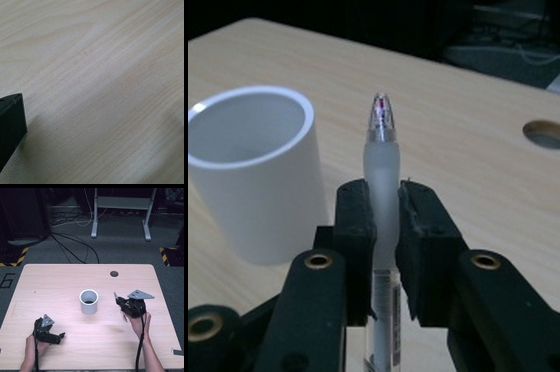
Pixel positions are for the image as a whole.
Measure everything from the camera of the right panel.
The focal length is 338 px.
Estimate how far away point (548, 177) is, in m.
0.292
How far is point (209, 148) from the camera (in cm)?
23.0
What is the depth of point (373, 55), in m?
0.484
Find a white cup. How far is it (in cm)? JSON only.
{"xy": [253, 179], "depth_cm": 18.5}
